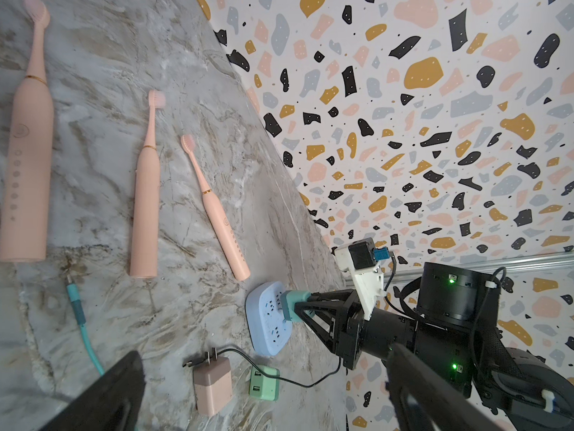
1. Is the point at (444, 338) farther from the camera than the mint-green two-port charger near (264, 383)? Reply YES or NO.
NO
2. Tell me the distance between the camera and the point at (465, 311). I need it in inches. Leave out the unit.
11.0
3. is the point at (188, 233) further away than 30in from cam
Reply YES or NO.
NO
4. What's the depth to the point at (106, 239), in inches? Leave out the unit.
8.3
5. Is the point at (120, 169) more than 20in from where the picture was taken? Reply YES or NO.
NO
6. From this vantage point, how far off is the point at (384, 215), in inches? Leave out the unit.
30.4
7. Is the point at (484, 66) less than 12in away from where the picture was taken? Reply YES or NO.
NO
